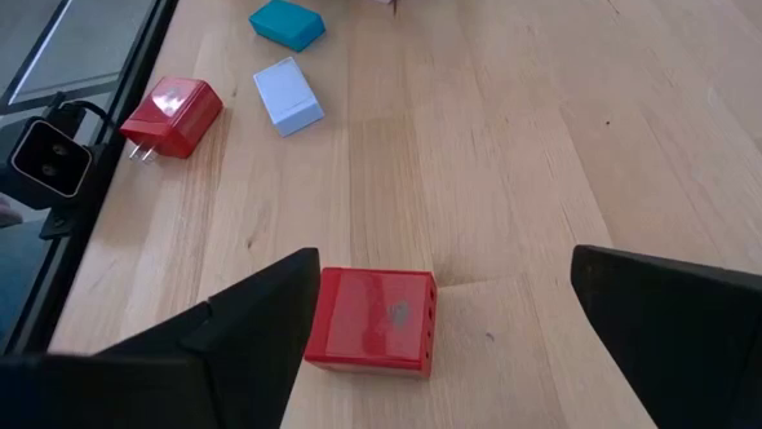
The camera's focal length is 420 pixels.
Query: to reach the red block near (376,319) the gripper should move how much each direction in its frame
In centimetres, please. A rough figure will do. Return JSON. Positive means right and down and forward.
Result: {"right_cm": -3, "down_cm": 6, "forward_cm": 6}
